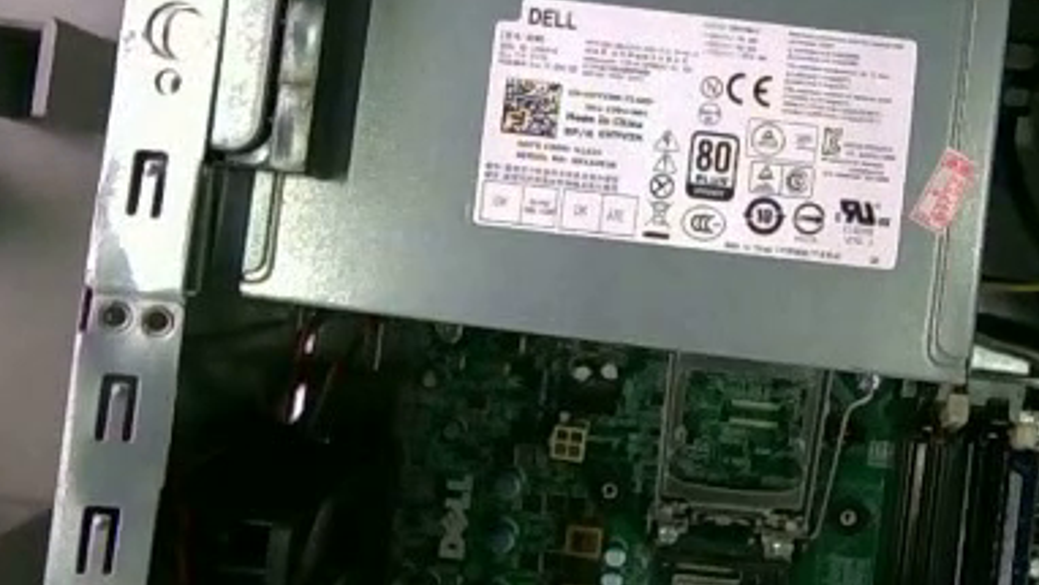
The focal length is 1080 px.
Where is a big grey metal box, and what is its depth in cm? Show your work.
Location: (648, 129)
Opposite edges: (359, 93), (986, 168)
Span in the image = √((986 − 359)² + (168 − 93)²) = 631 px
True span ≈ 11.6 cm
Distance from the camera = focal length × true span ÷ span in the image = 1080 × 11.6 ÷ 631 = 19.9 cm
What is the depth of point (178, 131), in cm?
18.3
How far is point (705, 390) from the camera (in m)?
0.338
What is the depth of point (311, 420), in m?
0.291
